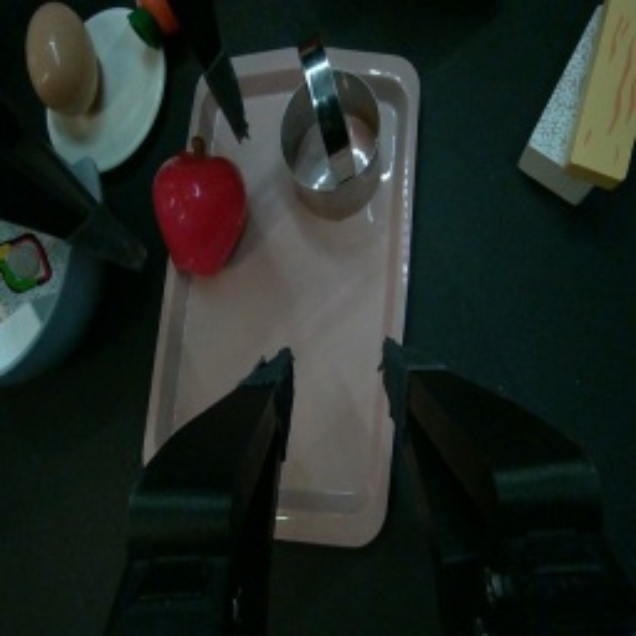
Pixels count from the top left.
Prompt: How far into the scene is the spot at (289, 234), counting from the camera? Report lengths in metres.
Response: 0.259 m

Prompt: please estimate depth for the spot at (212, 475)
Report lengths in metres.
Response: 0.075 m

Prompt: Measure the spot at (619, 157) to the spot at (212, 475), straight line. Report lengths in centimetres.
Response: 21.4 cm

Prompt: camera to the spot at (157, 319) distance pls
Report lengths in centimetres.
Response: 27.7 cm

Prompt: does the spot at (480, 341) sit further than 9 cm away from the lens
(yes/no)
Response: Yes

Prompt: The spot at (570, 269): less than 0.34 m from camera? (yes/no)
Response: Yes

